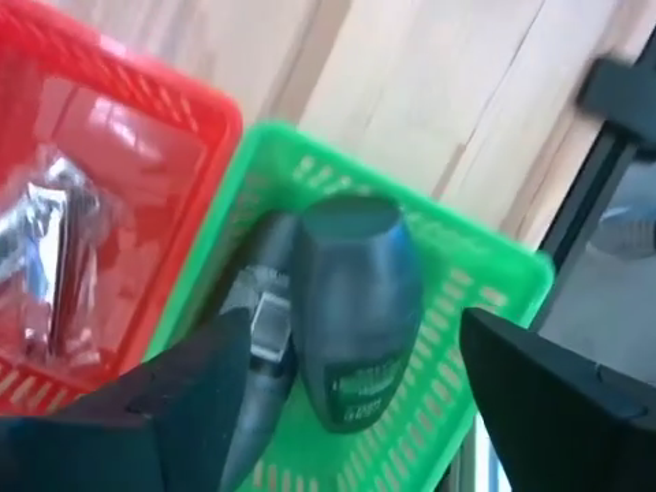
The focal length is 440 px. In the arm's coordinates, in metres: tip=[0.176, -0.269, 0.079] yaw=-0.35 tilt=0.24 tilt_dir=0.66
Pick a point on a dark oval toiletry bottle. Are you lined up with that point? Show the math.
Dark oval toiletry bottle: pixel (353, 309)
Spot straight below the gripper: (343, 297)
Offset right in the picture ~ 0.003 m
Offset up in the picture ~ -0.004 m
Picture right, in the arm's axes = (cos(yaw), sin(yaw)) = (cos(-0.35), sin(-0.35)) = (0.939, -0.343)
Picture up, in the arm's axes = (-sin(yaw), cos(yaw)) = (0.343, 0.939)
Move = offset right * picture right + offset up * picture up = 0.003 * (0.939, -0.343) + (-0.004) * (0.343, 0.939) = (0.001, -0.005) m
Goal = tip + move = (0.176, -0.269) + (0.001, -0.005) = (0.177, -0.274) m
Length of the move = sqrt(0.001**2 + (-0.005)**2) = 0.005 m
Lined up (within 0.02 m)? 0.005 < 0.02, so yes
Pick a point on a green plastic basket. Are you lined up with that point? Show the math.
Green plastic basket: pixel (484, 294)
Spot straight below the gripper: (343, 297)
Offset right in the picture ~ 0.055 m
Offset up in the picture ~ -0.005 m
Picture right, in the arm's axes = (cos(yaw), sin(yaw)) = (cos(-0.35), sin(-0.35)) = (0.939, -0.343)
Picture up, in the arm's axes = (-sin(yaw), cos(yaw)) = (0.343, 0.939)
Move = offset right * picture right + offset up * picture up = 0.055 * (0.939, -0.343) + (-0.005) * (0.343, 0.939) = (0.050, -0.024) m
Goal = tip + move = (0.176, -0.269) + (0.050, -0.024) = (0.226, -0.293) m
Length of the move = sqrt(0.050**2 + (-0.024)**2) = 0.055 m
Lined up (within 0.02 m)? 0.055 >= 0.02, so no
